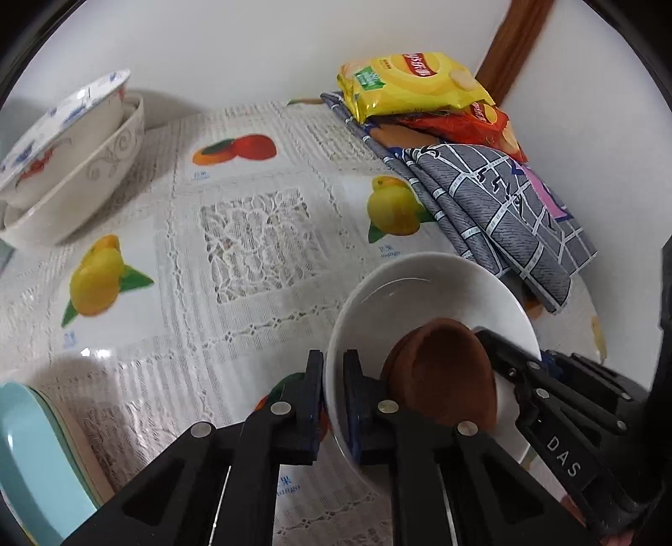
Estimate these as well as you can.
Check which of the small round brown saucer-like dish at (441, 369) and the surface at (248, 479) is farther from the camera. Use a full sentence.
Of the small round brown saucer-like dish at (441, 369) and the surface at (248, 479), the more remote from the camera is the small round brown saucer-like dish at (441, 369).

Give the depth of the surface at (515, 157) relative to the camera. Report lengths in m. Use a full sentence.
In camera coordinates, the surface at (515, 157) has a depth of 0.260 meters.

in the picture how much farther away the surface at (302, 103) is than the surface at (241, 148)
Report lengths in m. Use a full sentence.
Along the depth axis, the surface at (302, 103) lies beyond the surface at (241, 148) by 0.065 meters.

